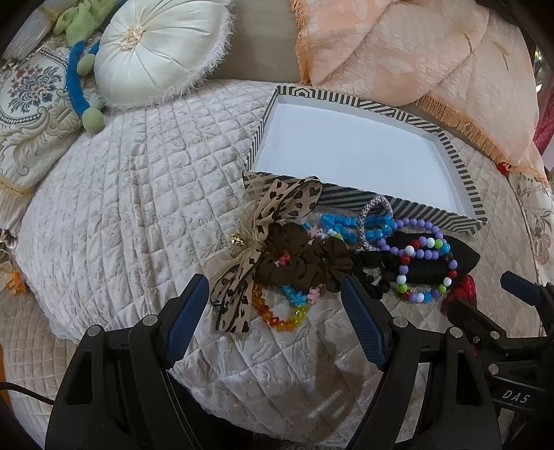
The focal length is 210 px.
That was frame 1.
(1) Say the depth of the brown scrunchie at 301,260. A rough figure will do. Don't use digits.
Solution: Sixteen centimetres
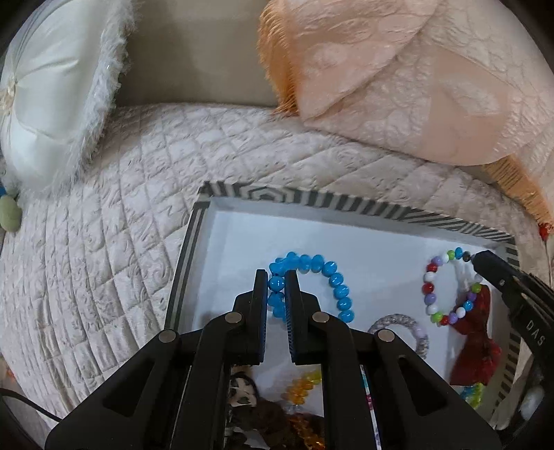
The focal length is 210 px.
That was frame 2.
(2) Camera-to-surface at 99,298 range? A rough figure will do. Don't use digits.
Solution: Fourteen centimetres
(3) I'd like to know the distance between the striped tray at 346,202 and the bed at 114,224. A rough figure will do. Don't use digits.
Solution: Twenty-one centimetres
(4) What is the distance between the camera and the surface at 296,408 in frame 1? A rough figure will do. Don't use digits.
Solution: Twelve centimetres
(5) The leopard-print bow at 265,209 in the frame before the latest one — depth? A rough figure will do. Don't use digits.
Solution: Seventeen centimetres
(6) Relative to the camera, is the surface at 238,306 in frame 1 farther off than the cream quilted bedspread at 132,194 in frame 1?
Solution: No
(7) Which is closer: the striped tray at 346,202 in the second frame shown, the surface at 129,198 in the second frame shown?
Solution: The striped tray at 346,202 in the second frame shown
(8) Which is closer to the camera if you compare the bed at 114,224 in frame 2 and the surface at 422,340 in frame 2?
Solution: The surface at 422,340 in frame 2
